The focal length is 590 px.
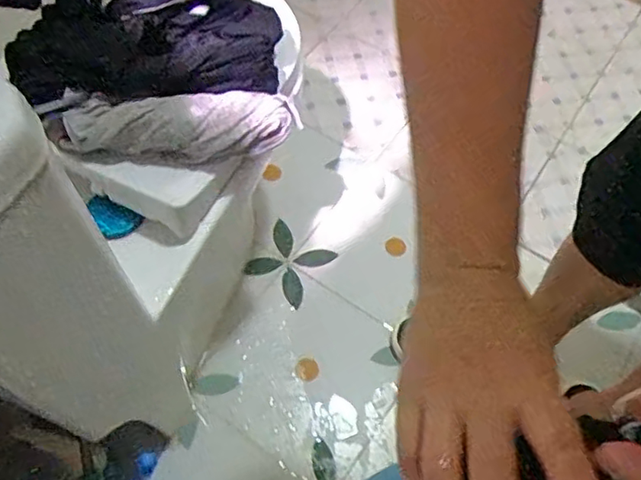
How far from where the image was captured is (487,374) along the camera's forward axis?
298 mm

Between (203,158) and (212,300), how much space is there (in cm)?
43.8

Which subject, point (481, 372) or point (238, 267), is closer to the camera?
point (481, 372)

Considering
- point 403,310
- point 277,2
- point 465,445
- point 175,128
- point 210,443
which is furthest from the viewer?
point 403,310

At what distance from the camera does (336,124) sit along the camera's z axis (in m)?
1.306

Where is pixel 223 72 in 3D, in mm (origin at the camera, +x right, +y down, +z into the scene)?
(-113, -194, 679)

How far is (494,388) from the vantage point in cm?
29.0

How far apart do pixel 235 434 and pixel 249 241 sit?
0.349m

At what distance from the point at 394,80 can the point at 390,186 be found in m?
0.278

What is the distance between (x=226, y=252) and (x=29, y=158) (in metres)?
0.744

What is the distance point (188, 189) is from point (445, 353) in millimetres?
415

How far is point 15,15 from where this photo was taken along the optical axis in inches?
24.40

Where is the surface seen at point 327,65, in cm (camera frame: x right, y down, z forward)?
(1.6, -40.5, 136.3)

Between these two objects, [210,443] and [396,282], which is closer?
[210,443]

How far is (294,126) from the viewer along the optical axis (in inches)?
27.40

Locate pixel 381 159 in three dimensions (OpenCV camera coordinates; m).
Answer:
(0.128, -0.170, 1.250)

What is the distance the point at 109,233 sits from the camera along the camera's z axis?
0.670m

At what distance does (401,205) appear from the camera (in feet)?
3.886

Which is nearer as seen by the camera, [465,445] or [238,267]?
[465,445]

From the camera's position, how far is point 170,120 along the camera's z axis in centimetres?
62.7

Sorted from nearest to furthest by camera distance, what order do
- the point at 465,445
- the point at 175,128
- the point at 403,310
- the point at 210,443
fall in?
the point at 465,445 < the point at 175,128 < the point at 210,443 < the point at 403,310

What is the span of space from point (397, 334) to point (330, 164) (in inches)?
15.64

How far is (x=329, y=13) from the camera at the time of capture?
1409 mm
